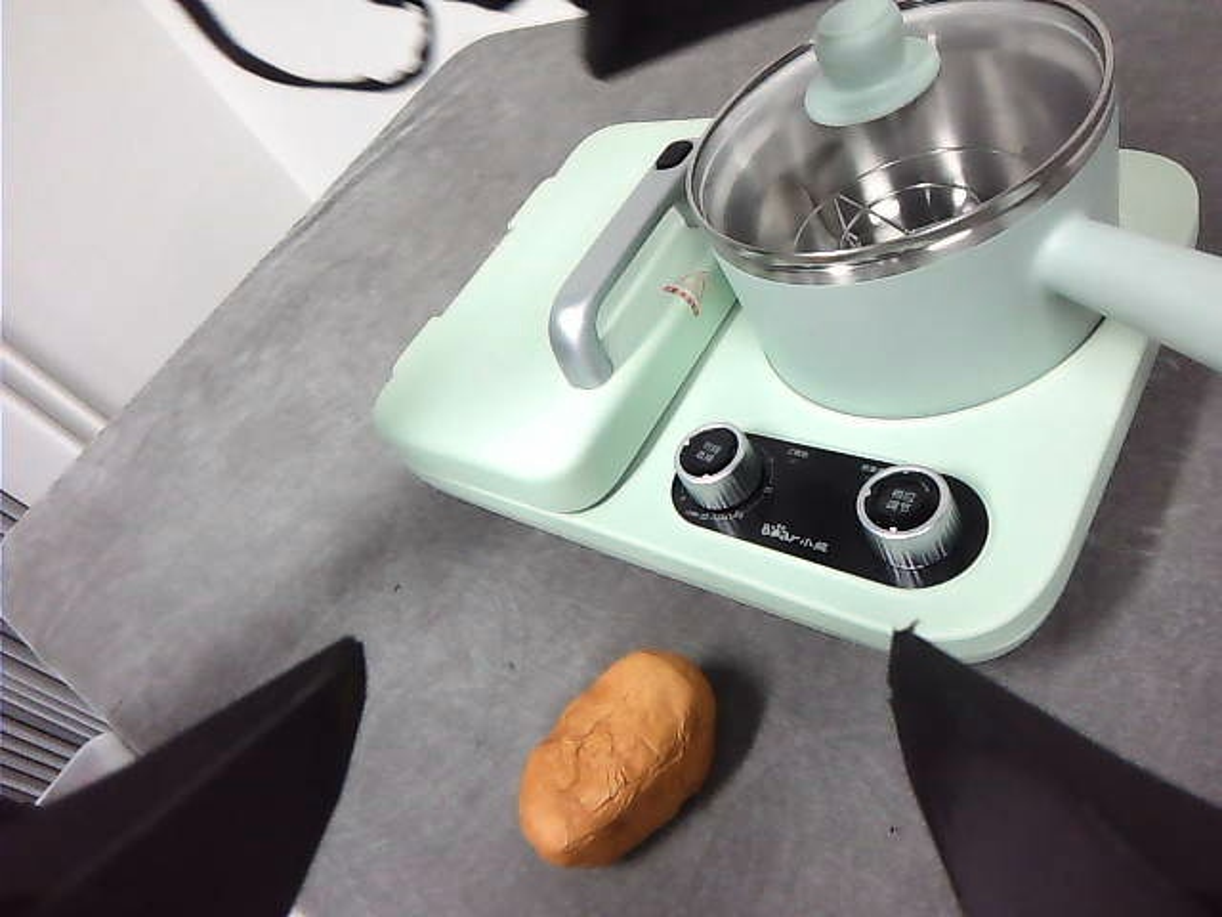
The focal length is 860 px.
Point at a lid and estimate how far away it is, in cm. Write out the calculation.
Pixel: (969, 132)
Opposite edges: (701, 141), (1098, 141)
Apparent size = 1098 - 701 = 397 px
Physical size ≈ 16.0 cm
Depth = focal length * physical size / apparent size = 860 * 16.0 / 397 = 34.7 cm
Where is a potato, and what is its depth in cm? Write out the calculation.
Pixel: (625, 753)
Opposite edges: (530, 841), (708, 682)
Apparent size = sqrt((708 - 530)^2 + (841 - 682)^2) = 239 px
Physical size ≈ 9.2 cm
Depth = focal length * physical size / apparent size = 860 * 9.2 / 239 = 33.1 cm
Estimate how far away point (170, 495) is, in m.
0.698
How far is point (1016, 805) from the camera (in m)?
0.088
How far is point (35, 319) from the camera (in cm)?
136.4
